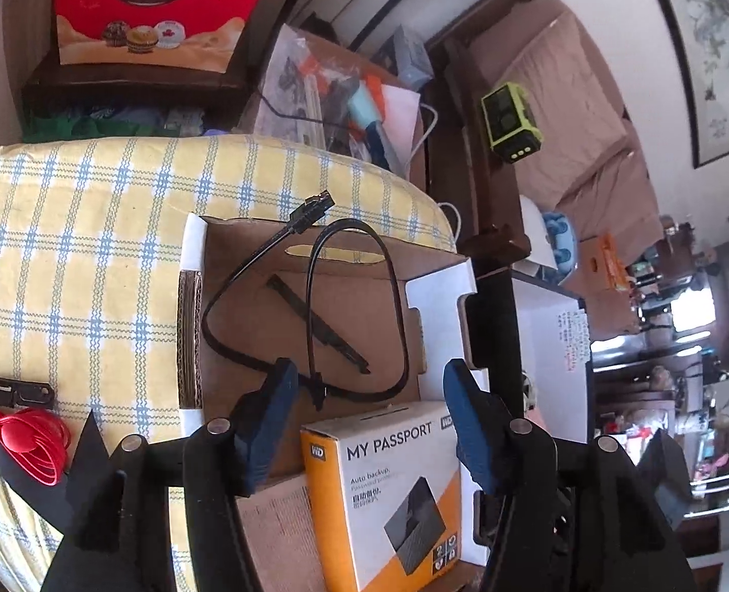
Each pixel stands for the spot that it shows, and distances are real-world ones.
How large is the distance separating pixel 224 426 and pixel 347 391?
0.440ft

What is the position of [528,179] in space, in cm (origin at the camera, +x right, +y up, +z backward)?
(46.6, 32.9, -76.1)

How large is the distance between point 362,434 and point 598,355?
317.1 centimetres

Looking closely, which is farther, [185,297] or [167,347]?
[167,347]

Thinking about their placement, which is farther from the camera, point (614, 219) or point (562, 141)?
point (614, 219)

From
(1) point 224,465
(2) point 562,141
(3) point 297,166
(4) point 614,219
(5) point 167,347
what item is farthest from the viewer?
(4) point 614,219

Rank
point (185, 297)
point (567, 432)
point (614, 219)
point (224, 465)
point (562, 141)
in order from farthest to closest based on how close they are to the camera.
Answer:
1. point (614, 219)
2. point (562, 141)
3. point (567, 432)
4. point (185, 297)
5. point (224, 465)

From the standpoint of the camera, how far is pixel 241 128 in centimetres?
38.3

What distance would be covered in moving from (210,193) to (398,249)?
0.417 feet

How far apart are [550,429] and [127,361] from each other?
23.10 inches

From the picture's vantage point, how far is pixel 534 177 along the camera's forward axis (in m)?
0.76

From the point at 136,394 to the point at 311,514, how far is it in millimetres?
123

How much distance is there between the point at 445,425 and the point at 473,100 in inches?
22.82

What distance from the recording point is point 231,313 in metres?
0.17

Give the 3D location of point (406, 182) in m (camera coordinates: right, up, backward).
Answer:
(0.043, 0.118, -0.309)

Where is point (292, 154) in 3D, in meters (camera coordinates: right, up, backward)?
(-0.054, 0.106, -0.214)

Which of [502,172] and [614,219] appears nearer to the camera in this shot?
[502,172]

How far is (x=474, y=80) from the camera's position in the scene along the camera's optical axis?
0.55 meters

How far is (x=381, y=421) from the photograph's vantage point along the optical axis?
17.4 centimetres

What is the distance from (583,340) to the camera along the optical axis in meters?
0.44

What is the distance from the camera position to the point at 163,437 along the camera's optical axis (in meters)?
0.14

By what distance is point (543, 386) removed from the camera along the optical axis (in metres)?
0.48

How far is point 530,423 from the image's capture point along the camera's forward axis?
0.243 feet
